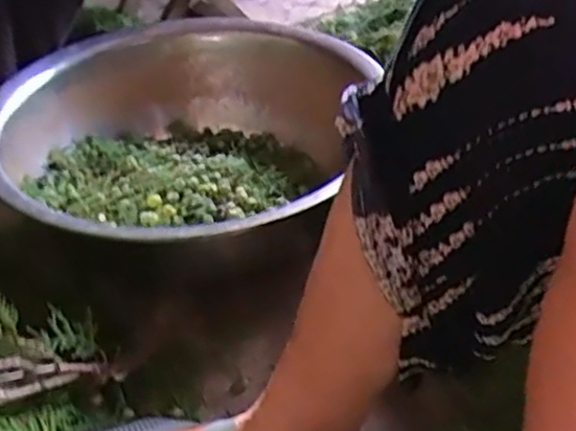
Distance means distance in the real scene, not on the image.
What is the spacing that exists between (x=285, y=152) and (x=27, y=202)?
37.1cm

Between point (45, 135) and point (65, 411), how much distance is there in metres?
0.377

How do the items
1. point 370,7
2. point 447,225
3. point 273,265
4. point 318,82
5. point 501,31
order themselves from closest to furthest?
point 501,31 < point 447,225 < point 273,265 < point 318,82 < point 370,7

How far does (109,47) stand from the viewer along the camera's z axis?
89.9 cm

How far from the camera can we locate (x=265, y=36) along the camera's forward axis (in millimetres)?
894

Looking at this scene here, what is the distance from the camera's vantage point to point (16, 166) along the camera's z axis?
775mm

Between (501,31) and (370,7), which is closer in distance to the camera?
(501,31)

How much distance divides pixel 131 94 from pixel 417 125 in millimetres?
619

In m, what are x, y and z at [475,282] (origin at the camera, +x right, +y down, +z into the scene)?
(0.111, 0.040, 0.417)

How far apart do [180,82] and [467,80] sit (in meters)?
0.649

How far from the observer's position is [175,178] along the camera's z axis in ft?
2.558

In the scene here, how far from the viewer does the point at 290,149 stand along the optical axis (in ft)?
3.099

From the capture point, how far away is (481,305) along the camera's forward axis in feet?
1.413

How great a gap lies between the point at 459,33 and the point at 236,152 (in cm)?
54.1

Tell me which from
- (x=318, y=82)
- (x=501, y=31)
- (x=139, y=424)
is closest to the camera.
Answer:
(x=501, y=31)

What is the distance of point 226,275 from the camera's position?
0.711 meters

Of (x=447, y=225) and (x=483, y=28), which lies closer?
(x=483, y=28)

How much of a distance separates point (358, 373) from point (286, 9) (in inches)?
38.86

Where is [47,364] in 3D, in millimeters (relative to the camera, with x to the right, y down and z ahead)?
(-181, 112, 524)

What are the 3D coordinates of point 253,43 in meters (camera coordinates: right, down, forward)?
(-0.046, -0.227, 0.917)

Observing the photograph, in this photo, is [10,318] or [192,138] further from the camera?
[192,138]

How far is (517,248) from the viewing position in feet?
1.328

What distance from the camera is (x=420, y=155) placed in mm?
392
